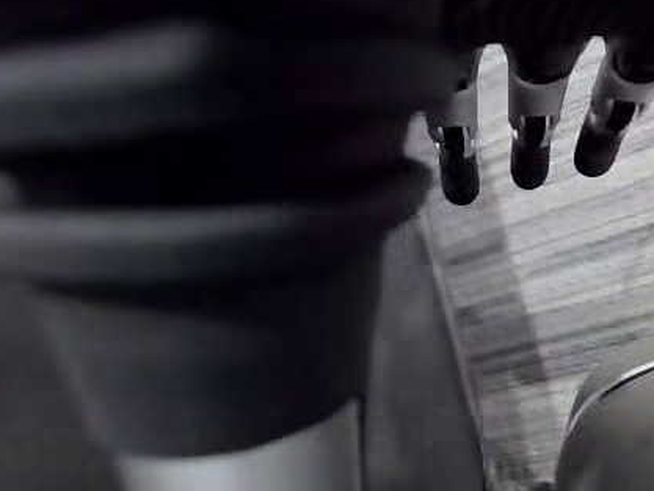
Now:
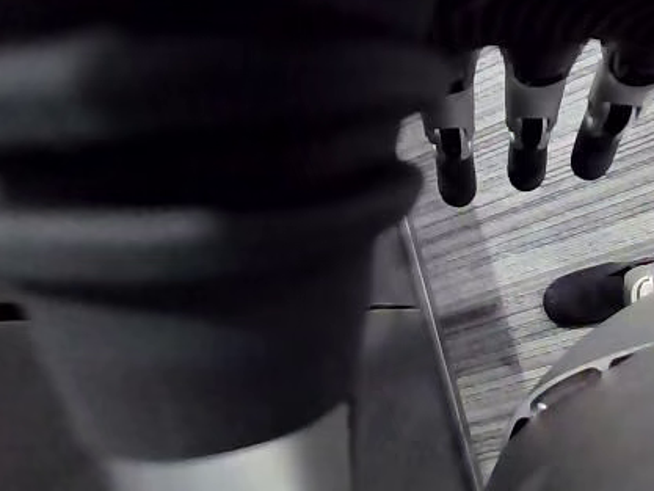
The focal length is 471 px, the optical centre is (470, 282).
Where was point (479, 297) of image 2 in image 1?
[483, 236]
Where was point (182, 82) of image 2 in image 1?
on the gripper
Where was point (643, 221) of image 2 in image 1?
[646, 158]
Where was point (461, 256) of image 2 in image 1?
hidden
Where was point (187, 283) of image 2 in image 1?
on the gripper
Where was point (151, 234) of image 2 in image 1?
on the gripper
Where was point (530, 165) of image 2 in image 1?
on the gripper
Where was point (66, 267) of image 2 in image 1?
on the gripper
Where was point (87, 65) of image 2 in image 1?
on the gripper
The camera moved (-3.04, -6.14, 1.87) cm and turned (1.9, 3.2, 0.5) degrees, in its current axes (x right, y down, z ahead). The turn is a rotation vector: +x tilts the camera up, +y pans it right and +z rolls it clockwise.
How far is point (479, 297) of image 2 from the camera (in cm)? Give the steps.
Same point in image 1: (483, 236)
Lens distortion: small
Corrected for the turn = (483, 236) rotated by (-1.9, -3.2, -0.5) degrees = (456, 252)
Disparity in y = 252 − 297 = -45 px
Pixels from centre = 252 − 282 = -30 px
Depth = (focal length × move down − pixels from centre × move ahead) / disparity = (471 × (-6.14) − (-30) × 1.87) / (-45) = (-2891.94 − (-56.1)) / (-45) = -2835.84 / (-45) = 63.0 cm
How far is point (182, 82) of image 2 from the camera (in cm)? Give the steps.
Same point in image 1: it moves with the camera, so can't triangulate
Estimated depth ≈ 3.9 cm
